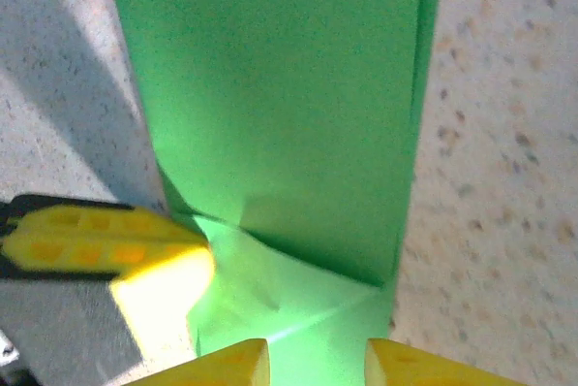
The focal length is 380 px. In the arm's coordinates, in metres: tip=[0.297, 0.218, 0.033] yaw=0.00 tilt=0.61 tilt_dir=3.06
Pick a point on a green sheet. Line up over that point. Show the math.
Green sheet: at (281, 87)
Going straight down, the gripper lands at: (365, 305)
Gap right in the picture ≈ -0.026 m
Gap up in the picture ≈ 0.061 m
Picture right, in the arm's axes = (cos(yaw), sin(yaw)) = (cos(0.00), sin(0.00)) = (1.000, 0.000)
Picture up, in the arm's axes = (-sin(yaw), cos(yaw)) = (0.000, 1.000)
Move = gap right * picture right + gap up * picture up = -0.026 * (1.000, 0.000) + 0.061 * (0.000, 1.000) = (-0.026, 0.061) m
Target = tip + move = (0.297, 0.218) + (-0.026, 0.061) = (0.271, 0.279) m
Distance to move = sqrt((-0.026)^2 + 0.061^2) = 0.066 m
Already lined up (within 0.02 m)? 0.066 >= 0.02, so no
